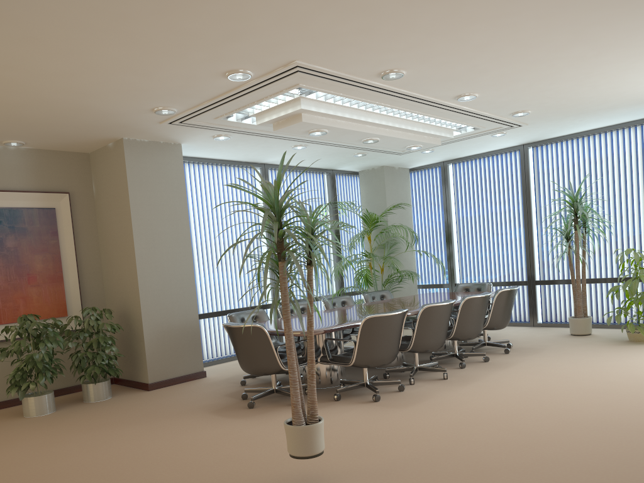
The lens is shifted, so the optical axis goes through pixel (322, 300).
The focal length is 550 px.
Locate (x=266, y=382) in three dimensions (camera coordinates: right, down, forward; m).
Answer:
(-0.66, 0.99, 6.66)

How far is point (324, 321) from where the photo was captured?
5.93m

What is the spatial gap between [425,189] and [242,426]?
7203mm

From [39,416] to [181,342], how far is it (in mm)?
1819

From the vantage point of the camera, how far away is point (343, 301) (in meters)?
8.25

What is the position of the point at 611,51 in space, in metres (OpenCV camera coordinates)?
(2.59, -2.22, 4.96)

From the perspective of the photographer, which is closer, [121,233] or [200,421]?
[200,421]

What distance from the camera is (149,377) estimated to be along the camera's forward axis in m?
6.76

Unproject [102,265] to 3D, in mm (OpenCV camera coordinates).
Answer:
(-2889, -466, 7290)

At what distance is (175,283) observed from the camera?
7030 millimetres

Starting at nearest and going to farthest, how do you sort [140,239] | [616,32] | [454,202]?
[616,32] → [140,239] → [454,202]

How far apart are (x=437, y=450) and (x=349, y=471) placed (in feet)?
2.25

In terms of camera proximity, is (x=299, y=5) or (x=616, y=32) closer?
(x=299, y=5)

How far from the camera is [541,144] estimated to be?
894cm

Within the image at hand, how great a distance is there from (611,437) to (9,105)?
5716 mm

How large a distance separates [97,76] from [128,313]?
3176mm

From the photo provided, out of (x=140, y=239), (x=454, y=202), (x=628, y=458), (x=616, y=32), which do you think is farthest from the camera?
(x=454, y=202)

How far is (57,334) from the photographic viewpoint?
19.7 ft

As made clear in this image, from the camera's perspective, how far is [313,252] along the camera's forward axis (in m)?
3.46

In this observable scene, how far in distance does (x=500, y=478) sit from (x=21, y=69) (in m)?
4.50

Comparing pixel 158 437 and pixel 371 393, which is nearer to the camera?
pixel 158 437

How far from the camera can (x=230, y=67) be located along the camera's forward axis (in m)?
4.56

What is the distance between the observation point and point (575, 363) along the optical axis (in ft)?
20.6
